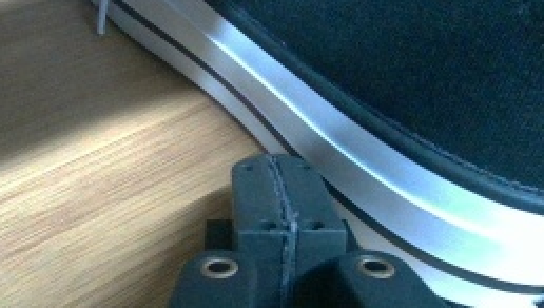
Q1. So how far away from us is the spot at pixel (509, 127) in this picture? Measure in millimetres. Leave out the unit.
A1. 110

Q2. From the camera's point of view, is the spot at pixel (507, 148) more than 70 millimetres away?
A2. Yep.

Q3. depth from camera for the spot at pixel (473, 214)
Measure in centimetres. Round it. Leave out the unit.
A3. 11

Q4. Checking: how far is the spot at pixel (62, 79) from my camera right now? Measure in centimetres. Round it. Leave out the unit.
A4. 14

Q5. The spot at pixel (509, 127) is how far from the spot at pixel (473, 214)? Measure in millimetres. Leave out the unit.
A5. 21

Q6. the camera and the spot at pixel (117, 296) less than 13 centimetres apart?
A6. Yep.

